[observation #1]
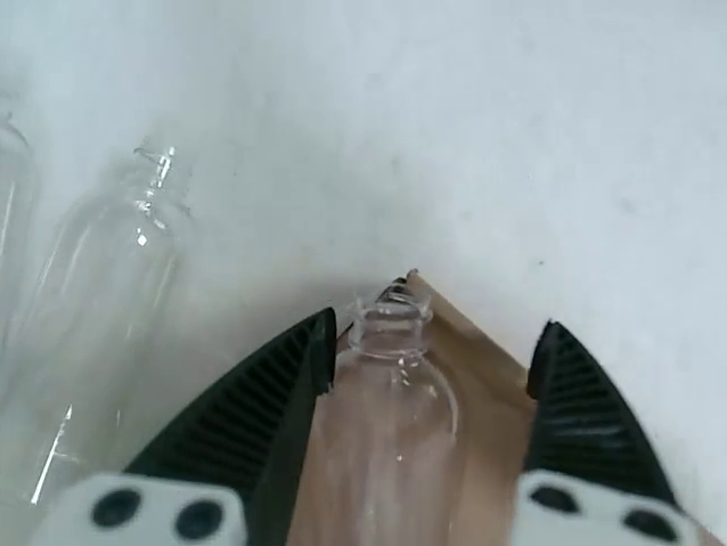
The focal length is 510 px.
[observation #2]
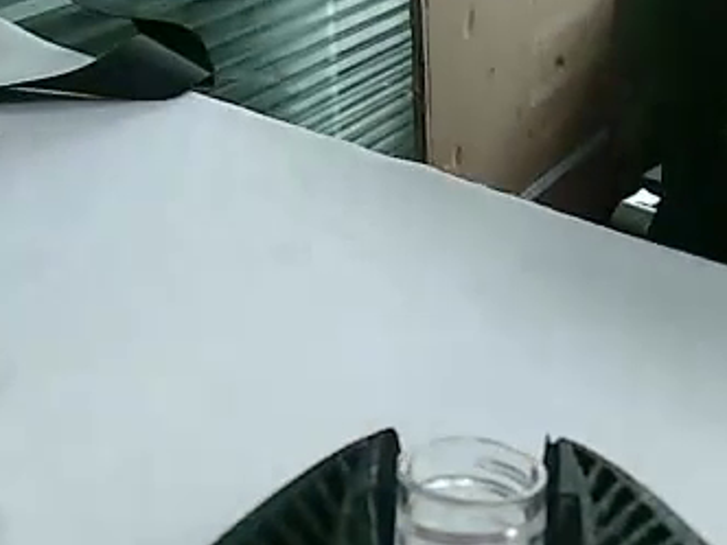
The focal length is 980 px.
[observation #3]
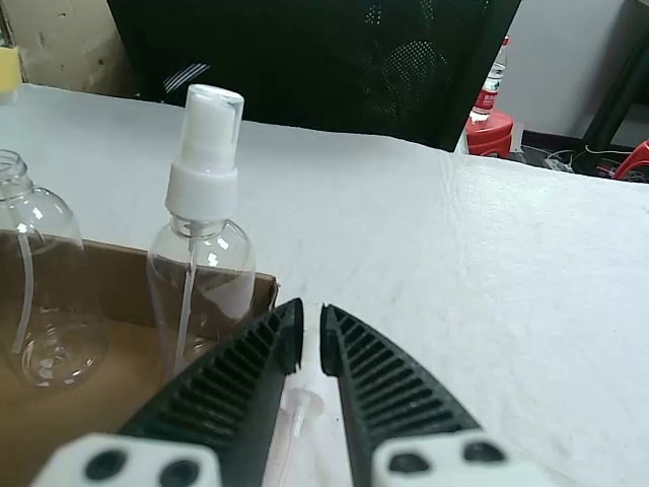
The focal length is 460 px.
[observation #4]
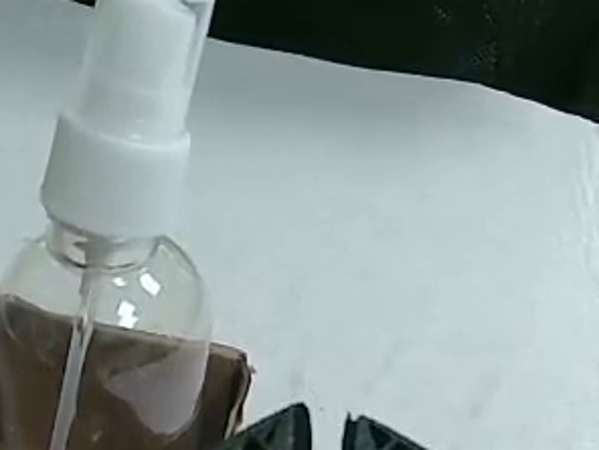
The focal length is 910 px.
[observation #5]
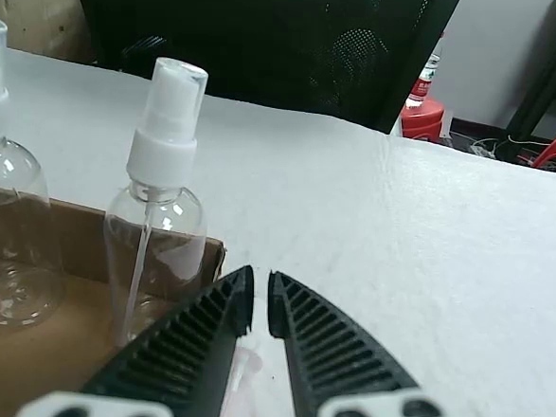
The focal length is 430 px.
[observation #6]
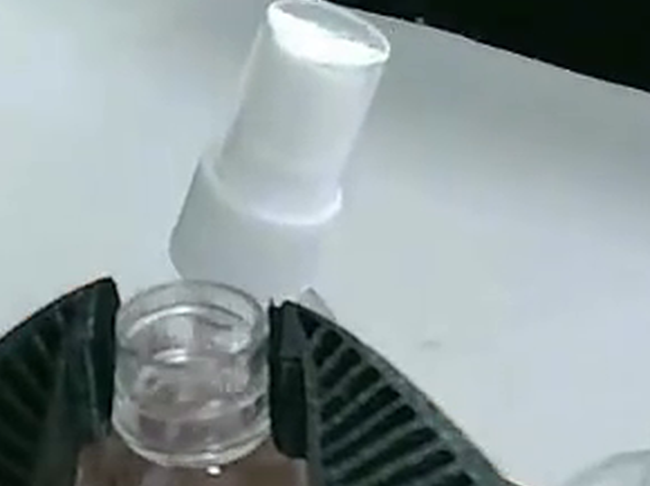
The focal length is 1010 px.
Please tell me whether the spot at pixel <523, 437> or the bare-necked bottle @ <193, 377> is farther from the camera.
spot at pixel <523, 437>
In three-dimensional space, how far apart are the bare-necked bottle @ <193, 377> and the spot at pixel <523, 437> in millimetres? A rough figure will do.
175
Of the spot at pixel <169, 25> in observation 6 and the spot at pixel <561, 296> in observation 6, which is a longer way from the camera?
spot at pixel <169, 25> in observation 6
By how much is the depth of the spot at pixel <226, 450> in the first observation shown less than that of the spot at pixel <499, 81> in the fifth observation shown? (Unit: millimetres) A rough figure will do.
1771
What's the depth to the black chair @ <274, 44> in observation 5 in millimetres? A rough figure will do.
521
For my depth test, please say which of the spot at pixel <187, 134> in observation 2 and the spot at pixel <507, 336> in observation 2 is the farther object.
spot at pixel <187, 134> in observation 2
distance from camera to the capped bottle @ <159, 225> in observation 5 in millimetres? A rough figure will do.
159
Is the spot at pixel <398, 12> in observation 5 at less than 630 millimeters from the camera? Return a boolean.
True
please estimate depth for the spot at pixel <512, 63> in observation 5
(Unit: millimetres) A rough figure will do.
1810
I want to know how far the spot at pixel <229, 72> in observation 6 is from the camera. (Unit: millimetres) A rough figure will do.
451
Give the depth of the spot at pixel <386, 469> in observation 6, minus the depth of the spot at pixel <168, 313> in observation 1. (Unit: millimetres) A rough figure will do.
-76
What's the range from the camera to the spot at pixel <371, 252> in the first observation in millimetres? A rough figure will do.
185
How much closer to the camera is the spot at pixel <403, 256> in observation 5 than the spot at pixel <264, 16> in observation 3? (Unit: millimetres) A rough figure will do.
152
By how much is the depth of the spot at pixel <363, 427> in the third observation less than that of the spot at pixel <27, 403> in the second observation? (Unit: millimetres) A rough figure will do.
280
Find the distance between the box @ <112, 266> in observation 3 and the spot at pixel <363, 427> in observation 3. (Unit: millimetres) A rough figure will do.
179
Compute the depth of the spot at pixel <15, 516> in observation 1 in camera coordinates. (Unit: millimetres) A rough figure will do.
174
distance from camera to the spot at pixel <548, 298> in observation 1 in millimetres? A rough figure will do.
182
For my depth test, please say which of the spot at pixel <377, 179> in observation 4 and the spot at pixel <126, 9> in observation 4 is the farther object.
spot at pixel <377, 179> in observation 4
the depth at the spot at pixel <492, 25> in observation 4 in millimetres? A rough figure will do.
548
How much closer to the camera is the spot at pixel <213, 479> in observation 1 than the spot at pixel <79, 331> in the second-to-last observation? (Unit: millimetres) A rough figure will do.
139
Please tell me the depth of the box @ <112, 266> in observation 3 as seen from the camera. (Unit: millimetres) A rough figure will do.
224
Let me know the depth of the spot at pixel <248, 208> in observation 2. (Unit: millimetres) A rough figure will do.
489
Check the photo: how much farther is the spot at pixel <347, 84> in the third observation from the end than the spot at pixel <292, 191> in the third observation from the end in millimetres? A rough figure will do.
73
